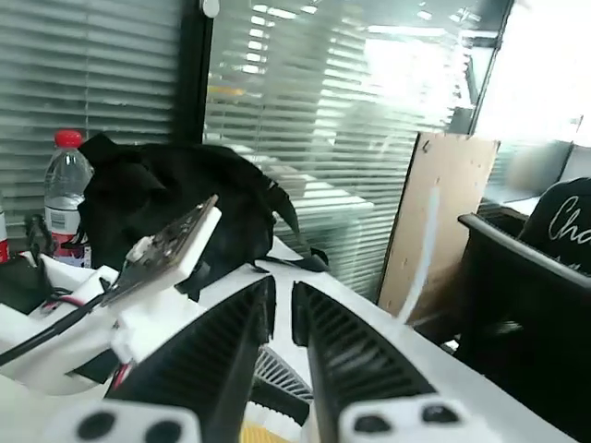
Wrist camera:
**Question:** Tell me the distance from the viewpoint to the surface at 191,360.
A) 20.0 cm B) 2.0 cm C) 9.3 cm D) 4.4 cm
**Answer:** C)

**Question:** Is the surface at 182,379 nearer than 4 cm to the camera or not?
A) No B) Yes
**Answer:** A)

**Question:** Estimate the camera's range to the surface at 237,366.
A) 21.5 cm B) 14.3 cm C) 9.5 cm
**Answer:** C)

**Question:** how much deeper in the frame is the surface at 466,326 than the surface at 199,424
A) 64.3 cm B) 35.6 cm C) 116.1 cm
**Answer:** A)

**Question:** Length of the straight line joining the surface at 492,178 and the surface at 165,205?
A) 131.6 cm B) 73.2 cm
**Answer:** A)

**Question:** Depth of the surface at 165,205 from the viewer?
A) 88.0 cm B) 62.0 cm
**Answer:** B)

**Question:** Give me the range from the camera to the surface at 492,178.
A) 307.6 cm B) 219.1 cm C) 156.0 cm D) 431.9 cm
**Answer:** C)

